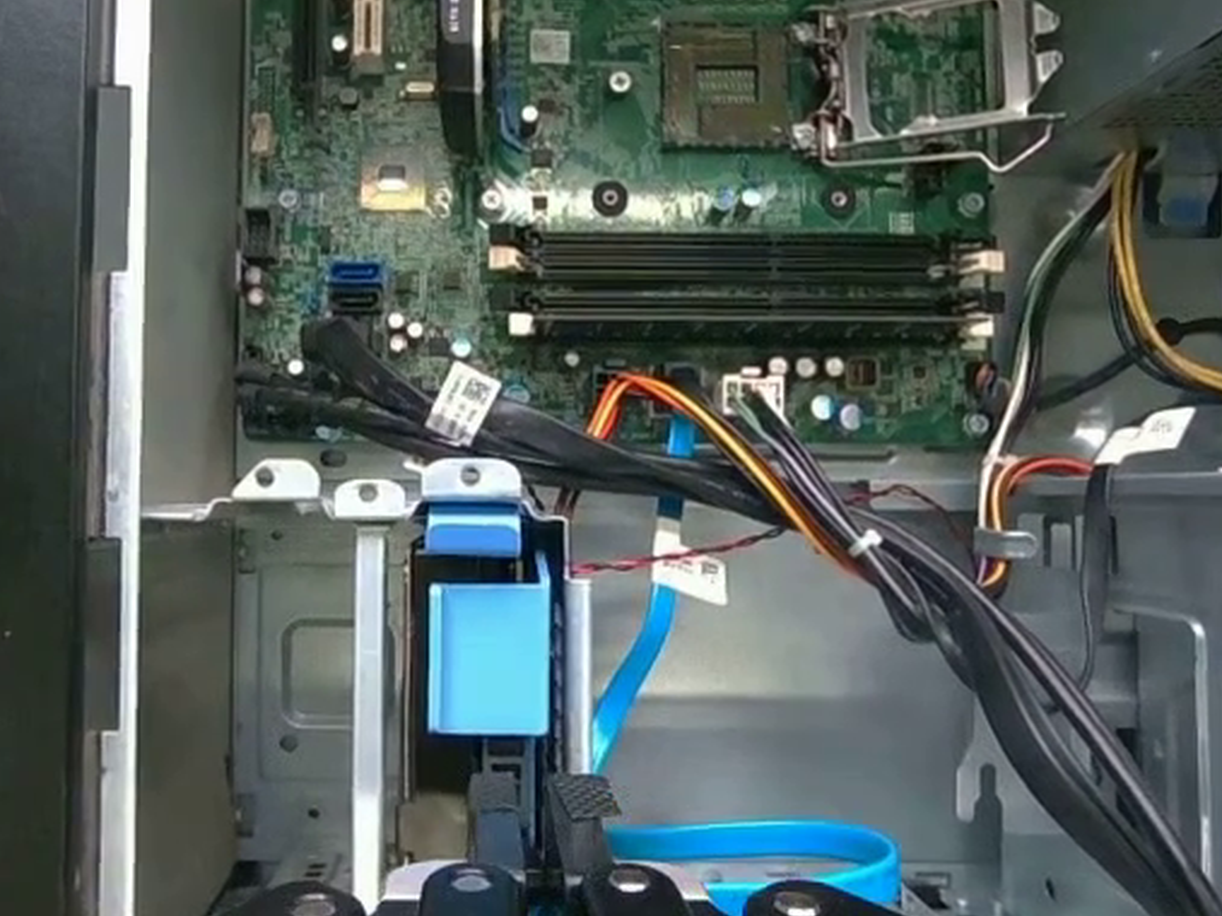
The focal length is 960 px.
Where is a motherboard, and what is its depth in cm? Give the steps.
Location: (543, 78)
Opposite edges: (247, 154), (970, 154)
Apparent span = 970 - 247 = 723 px
True span ~ 22.9 cm
Distance from the camera = focal length * true span / apparent span = 960 * 22.9 / 723 = 30.4 cm
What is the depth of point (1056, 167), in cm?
31.3
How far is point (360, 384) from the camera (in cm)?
25.5
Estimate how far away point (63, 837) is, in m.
0.150
